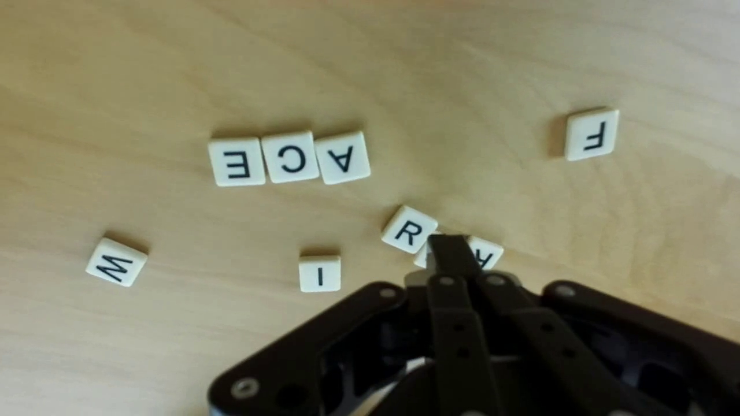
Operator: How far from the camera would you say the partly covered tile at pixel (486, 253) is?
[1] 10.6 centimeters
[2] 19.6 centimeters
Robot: 2
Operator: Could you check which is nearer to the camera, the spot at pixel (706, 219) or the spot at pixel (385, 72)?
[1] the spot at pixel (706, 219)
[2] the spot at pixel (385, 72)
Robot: 2
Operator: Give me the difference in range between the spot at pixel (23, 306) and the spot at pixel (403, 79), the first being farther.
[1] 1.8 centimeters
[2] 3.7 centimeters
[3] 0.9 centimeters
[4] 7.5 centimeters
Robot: 2
